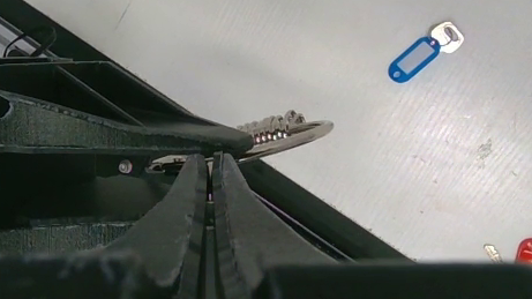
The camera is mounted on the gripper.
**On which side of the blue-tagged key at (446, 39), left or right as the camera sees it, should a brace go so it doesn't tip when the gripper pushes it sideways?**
right

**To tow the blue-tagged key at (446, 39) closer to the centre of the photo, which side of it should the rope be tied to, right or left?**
left

